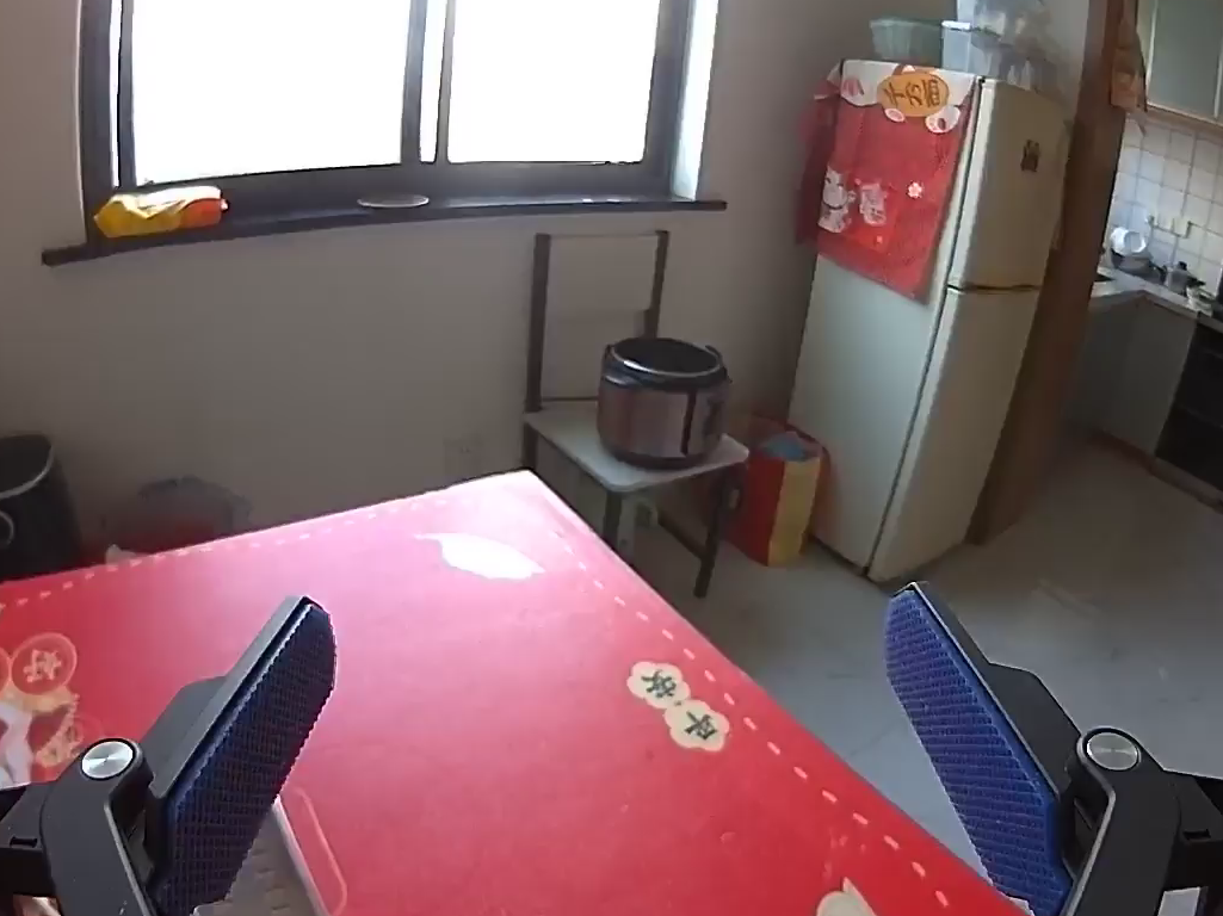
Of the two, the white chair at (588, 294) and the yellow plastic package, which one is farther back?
The white chair
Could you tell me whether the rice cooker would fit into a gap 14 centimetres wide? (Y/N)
N
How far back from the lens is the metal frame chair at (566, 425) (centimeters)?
About 170.6 centimetres
